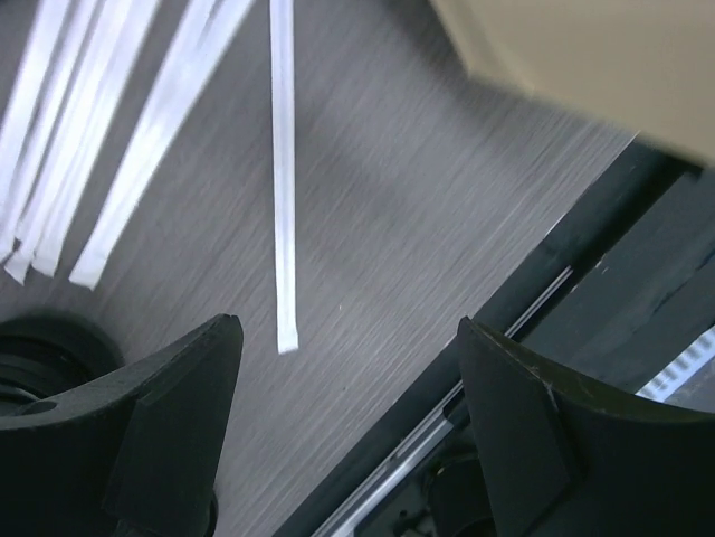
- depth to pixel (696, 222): 29.0 cm
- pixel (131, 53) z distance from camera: 23.3 cm
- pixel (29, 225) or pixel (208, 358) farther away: Pixel (29, 225)
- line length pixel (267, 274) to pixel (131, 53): 14.4 cm
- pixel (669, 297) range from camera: 30.5 cm
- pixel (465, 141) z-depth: 26.4 cm
